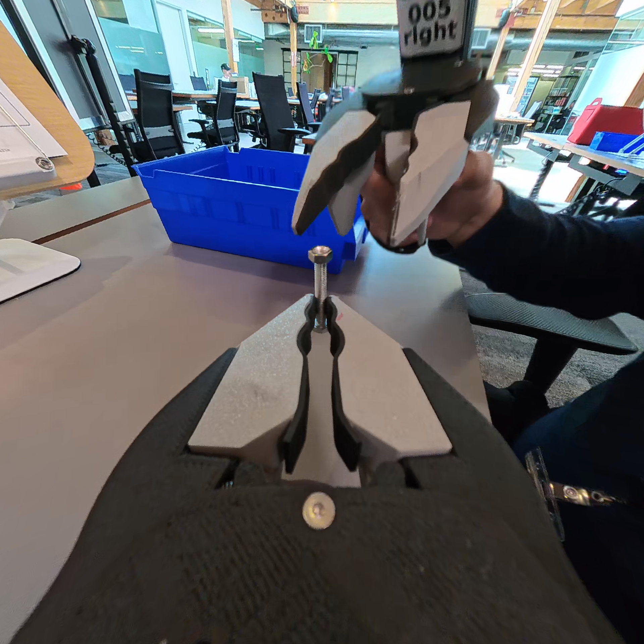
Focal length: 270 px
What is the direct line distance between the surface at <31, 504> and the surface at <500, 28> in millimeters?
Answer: It comes to 8045 mm.
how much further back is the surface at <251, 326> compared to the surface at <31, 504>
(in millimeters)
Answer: Estimated 123 mm.
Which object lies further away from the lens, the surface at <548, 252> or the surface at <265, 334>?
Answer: The surface at <548, 252> is further away.
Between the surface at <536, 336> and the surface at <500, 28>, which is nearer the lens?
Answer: The surface at <536, 336> is in front.
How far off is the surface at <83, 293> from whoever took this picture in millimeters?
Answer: 302 mm from the camera.
